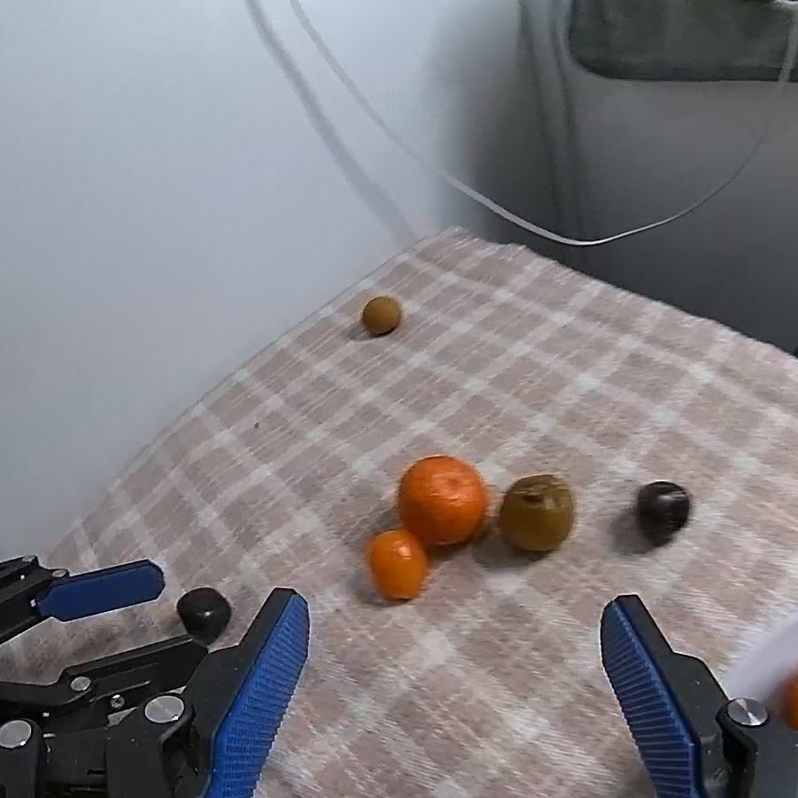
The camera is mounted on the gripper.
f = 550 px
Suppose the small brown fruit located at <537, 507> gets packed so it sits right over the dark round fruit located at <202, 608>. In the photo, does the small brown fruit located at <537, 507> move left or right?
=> left
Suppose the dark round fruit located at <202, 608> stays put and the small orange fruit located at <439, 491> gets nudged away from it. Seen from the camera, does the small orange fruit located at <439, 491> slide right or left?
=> right
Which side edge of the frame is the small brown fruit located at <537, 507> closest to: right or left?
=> right
